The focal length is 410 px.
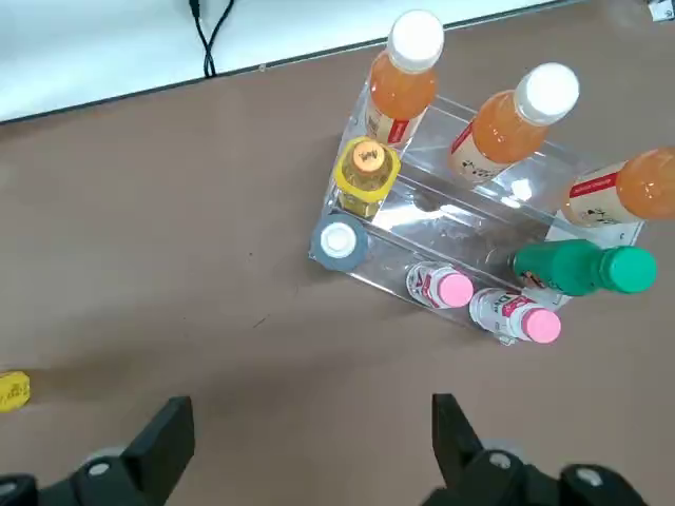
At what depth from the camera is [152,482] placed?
11.0 cm

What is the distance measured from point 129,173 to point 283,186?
26.5cm

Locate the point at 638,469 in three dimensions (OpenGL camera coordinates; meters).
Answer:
(0.481, -0.345, -0.651)

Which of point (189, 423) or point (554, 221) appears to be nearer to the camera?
point (189, 423)

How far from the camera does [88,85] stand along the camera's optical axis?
69.7 cm

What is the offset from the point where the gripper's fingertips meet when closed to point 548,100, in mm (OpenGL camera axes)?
(157, 163, -130)

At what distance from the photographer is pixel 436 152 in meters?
0.478

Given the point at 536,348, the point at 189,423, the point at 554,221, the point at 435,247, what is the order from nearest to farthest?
the point at 189,423 < the point at 554,221 < the point at 435,247 < the point at 536,348

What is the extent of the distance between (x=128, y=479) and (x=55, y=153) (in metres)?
0.779

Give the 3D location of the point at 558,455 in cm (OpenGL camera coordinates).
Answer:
(35.6, -32.7, -65.7)

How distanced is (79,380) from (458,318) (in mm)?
645

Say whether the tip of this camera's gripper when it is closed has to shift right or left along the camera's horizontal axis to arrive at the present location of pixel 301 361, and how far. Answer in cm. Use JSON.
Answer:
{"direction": "left", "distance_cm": 5.4}

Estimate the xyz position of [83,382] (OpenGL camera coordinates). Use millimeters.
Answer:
(-433, -216, -687)

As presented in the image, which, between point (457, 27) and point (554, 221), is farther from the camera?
point (457, 27)

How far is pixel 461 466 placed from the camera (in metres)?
0.105

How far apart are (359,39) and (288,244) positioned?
0.362 metres

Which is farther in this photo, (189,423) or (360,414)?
(360,414)

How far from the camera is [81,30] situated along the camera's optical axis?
0.698m

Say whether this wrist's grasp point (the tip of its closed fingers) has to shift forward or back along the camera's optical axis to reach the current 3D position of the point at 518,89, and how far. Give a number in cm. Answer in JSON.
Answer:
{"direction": "forward", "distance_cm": 14.3}

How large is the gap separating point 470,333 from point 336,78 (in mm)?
477

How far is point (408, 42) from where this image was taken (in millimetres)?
291

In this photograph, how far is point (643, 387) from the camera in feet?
2.144

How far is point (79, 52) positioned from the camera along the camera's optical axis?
0.698 meters

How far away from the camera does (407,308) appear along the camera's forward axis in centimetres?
67.2

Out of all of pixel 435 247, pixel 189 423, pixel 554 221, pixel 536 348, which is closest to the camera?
pixel 189 423

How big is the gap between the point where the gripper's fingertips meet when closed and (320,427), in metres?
0.567

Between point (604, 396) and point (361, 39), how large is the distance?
710 millimetres
